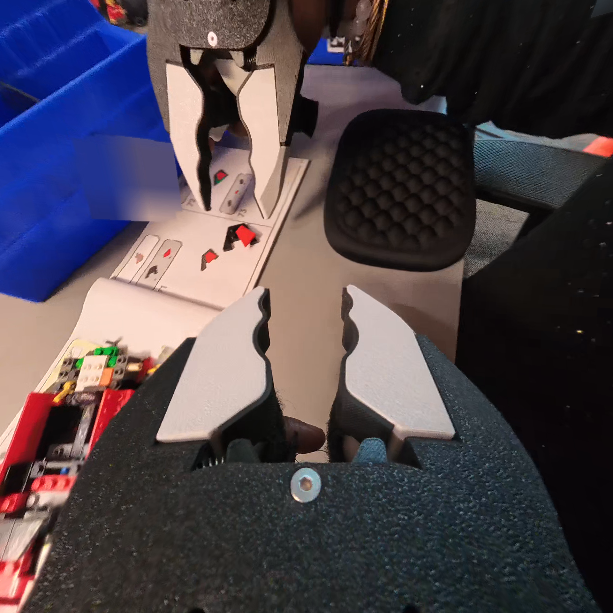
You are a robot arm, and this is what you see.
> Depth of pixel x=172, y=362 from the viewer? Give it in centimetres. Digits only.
8.3
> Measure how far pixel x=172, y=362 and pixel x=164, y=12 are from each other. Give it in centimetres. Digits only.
20.9
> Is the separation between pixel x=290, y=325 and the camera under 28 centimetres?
Yes
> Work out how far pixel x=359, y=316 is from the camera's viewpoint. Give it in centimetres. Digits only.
10.3
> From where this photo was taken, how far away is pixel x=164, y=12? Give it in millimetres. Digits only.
153
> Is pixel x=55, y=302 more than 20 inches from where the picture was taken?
No
